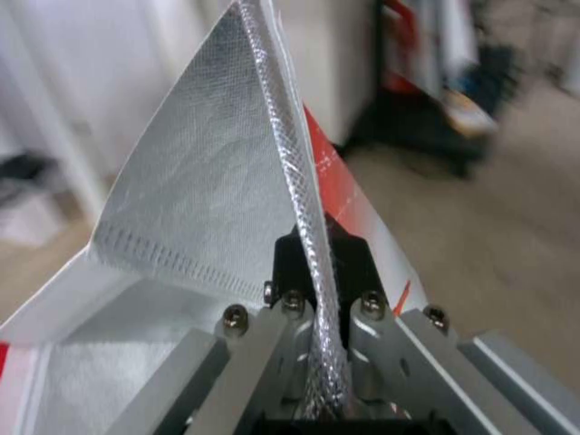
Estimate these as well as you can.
Between the spot at pixel <28, 239> and the spot at pixel <519, 63>, how far is it? (Unit: cm) Roughly is fine. Tell me briefly.
Around 193 centimeters.
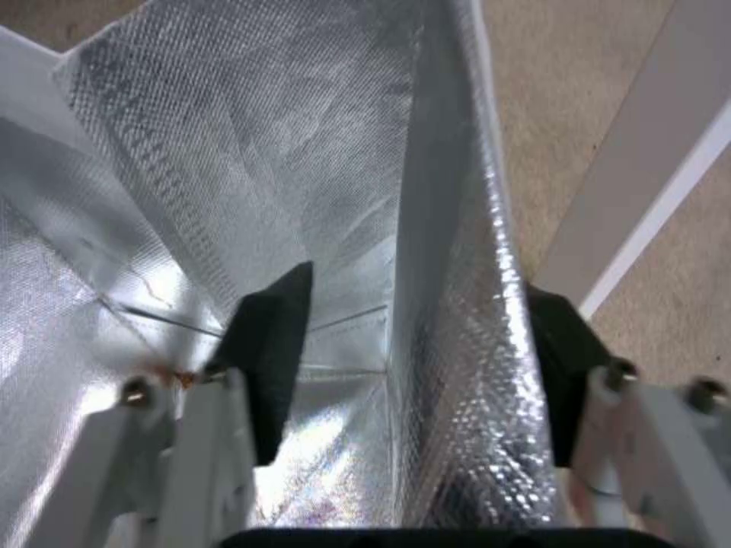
Between the spot at pixel <580, 65> and the spot at pixel <562, 144>, how far is it? (Unit: cm) Roughly is fine. Tell me briefly.
Around 12 centimeters.
